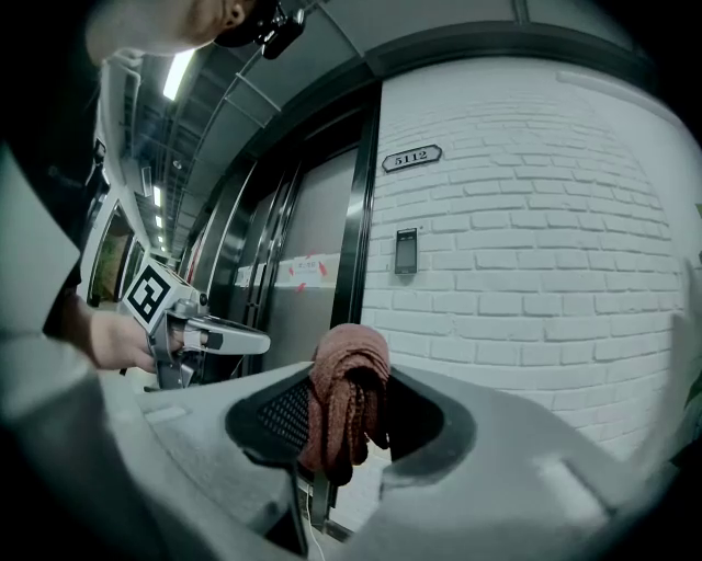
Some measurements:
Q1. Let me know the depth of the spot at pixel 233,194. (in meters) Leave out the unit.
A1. 1.951

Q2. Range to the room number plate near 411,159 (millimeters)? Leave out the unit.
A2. 604

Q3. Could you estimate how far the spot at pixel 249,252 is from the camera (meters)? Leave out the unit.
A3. 1.636

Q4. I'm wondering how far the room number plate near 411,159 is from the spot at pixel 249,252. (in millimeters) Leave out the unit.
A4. 1745

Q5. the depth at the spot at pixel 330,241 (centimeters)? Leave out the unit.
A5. 98.7

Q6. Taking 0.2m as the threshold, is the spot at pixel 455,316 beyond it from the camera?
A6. Yes

